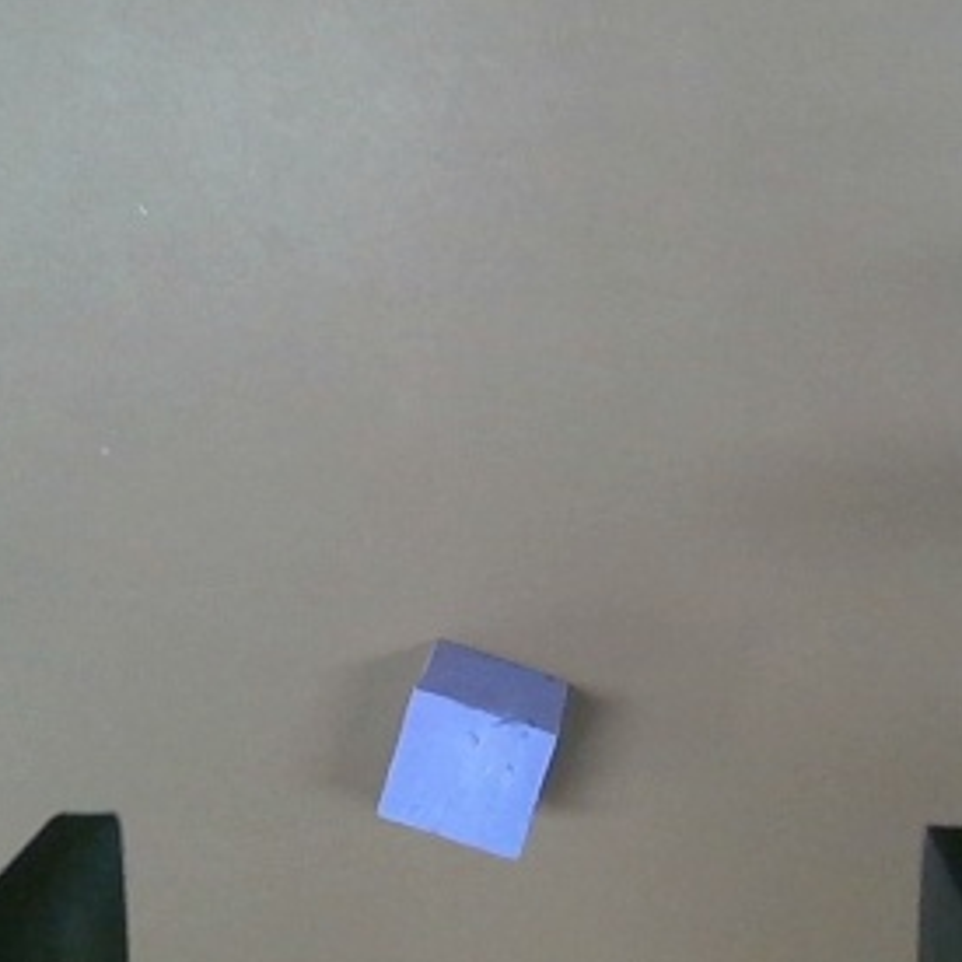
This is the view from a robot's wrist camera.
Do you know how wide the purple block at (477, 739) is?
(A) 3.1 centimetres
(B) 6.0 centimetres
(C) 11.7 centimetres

B

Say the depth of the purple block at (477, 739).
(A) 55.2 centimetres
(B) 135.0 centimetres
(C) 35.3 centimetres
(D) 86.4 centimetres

A

